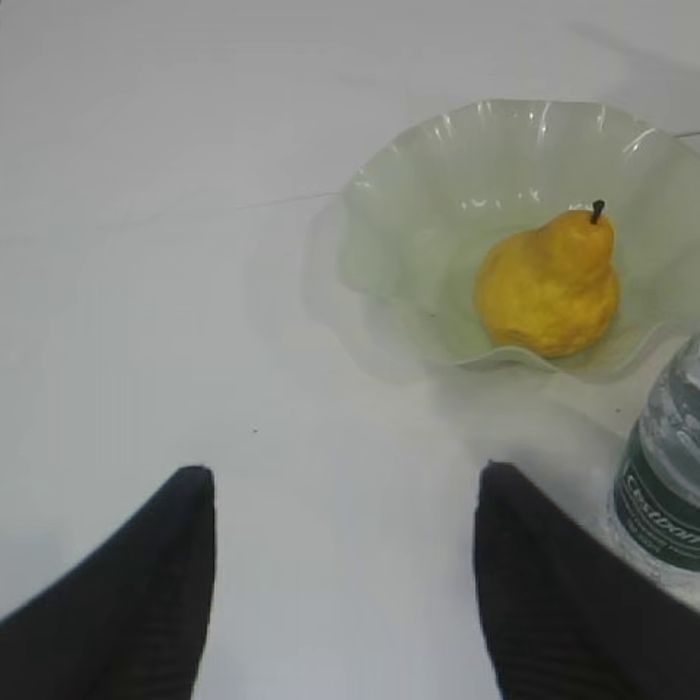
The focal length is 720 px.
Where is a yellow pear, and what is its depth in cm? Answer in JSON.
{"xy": [549, 290], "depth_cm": 35.8}
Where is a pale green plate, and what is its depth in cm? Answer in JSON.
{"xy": [486, 171], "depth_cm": 47.6}
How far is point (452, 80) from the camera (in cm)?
58.3
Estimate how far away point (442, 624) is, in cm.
31.9
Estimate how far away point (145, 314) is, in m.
0.458
